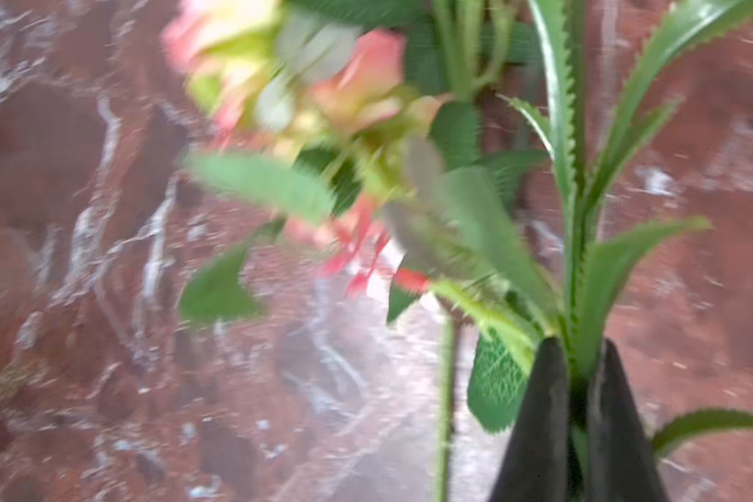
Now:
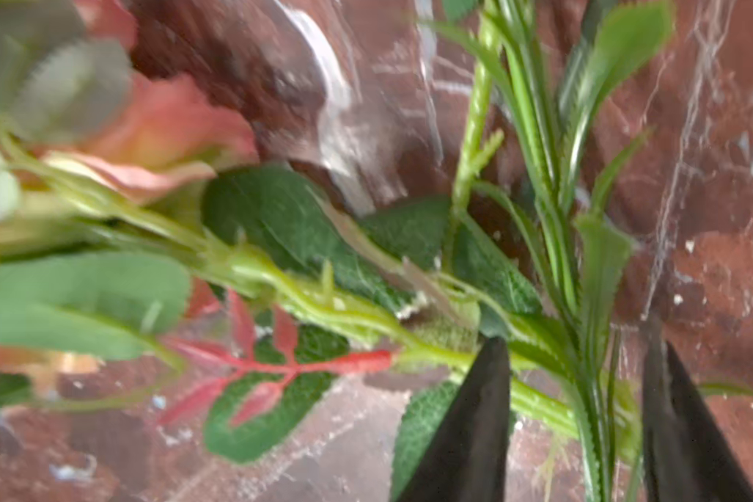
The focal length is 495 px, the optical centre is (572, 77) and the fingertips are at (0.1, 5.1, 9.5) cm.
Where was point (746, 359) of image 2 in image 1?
[667, 330]
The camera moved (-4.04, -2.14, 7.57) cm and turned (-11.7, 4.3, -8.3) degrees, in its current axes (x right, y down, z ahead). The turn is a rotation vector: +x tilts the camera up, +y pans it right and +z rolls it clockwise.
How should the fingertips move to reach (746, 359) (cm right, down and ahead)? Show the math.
In image 1: (667, 330)
Lens distortion: small
Without the rotation = (667, 330) rotated by (11.7, -4.3, 8.3) degrees = (596, 219)
Parallax in x = 596 − 746 = -150 px
Pixels from centre = 596 − 572 = 24 px
Depth = (focal length × move right − pixels from centre × move ahead) ÷ parallax = (495 × (-4.04) − 24 × 7.57) ÷ (-150) = (-1999.8 − 181.68) ÷ (-150) = -2181.48 ÷ (-150) = 14.5 cm
Right of the camera ≈ 5.1 cm
Down from the camera ≈ 7.7 cm
Offset = (right, down, depth) − fingertips = (5.1, 7.7, 14.5) − (0.1, 5.1, 9.5) = (5.0, 2.6, 5.0) cm
Would closing now pinch that exact spot? no
